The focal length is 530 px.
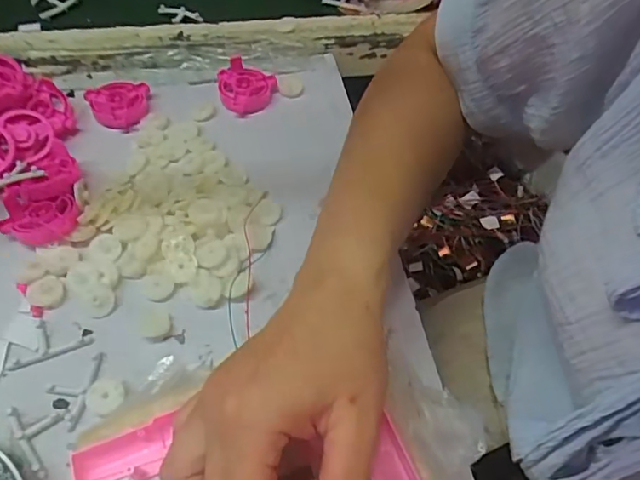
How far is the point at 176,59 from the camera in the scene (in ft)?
1.71

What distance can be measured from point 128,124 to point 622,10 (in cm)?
38.6

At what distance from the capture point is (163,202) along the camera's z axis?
42.1 centimetres

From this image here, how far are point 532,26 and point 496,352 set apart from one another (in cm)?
24.2

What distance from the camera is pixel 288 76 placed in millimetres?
518

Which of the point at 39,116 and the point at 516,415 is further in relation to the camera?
the point at 39,116

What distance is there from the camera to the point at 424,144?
0.34 m

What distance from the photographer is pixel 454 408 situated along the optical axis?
0.30 m

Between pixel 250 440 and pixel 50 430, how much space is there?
0.576 ft

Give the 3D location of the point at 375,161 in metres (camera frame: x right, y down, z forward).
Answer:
(0.035, -0.050, 0.334)

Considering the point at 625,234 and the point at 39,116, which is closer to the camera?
the point at 625,234

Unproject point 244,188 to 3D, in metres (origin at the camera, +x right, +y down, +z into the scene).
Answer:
(-0.061, -0.042, 0.426)

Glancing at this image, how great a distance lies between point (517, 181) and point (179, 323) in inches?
27.79

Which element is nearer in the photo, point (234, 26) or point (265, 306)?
point (265, 306)

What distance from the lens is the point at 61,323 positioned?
0.36 metres

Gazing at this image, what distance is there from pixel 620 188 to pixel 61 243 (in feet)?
1.19

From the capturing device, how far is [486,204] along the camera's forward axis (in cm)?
85.7

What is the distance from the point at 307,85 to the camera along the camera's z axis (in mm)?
517

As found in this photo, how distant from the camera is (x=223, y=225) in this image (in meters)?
0.40

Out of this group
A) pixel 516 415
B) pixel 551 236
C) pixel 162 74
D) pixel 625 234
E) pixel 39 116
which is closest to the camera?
pixel 625 234

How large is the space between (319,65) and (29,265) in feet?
1.07

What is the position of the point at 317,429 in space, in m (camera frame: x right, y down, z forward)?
(-0.001, 0.082, 0.228)

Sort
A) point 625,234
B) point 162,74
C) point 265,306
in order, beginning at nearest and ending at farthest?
point 625,234 → point 265,306 → point 162,74
